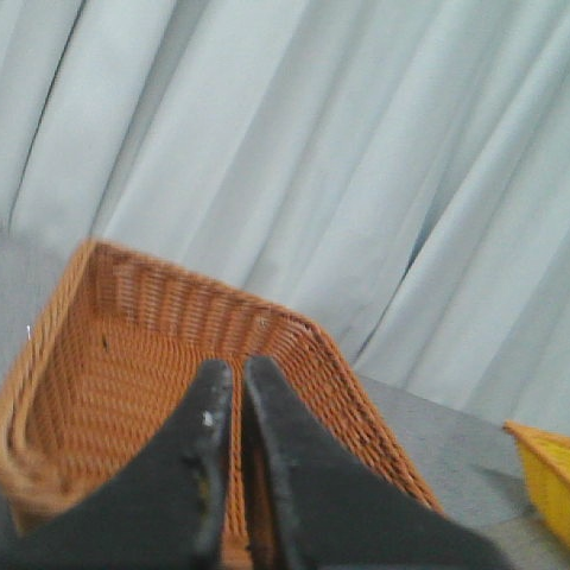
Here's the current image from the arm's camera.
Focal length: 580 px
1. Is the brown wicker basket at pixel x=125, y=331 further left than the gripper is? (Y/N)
Y
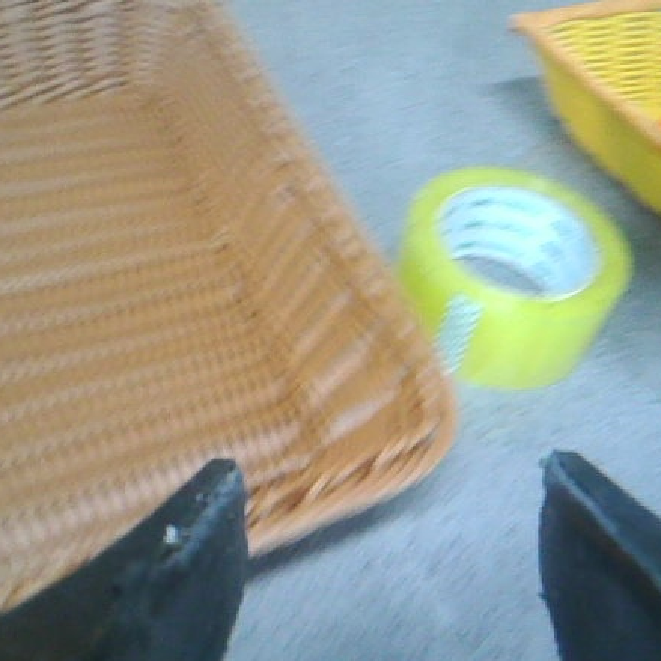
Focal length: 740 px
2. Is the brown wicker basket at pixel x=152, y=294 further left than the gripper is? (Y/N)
Y
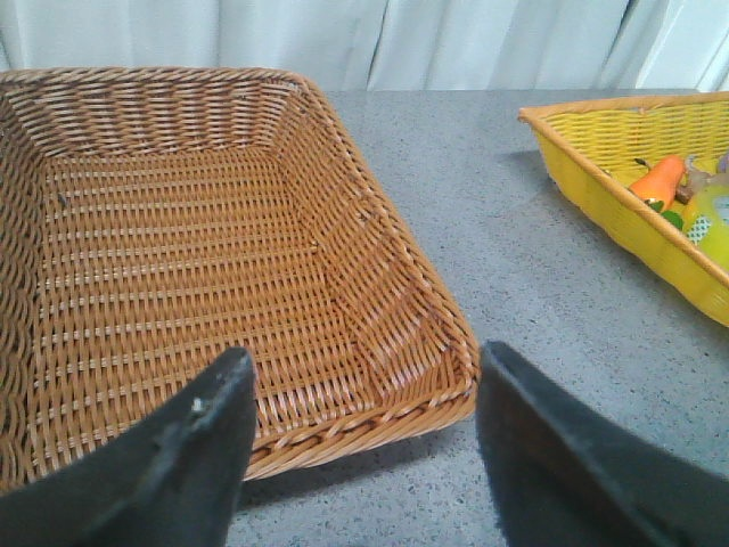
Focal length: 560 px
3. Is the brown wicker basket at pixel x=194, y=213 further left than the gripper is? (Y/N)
Y
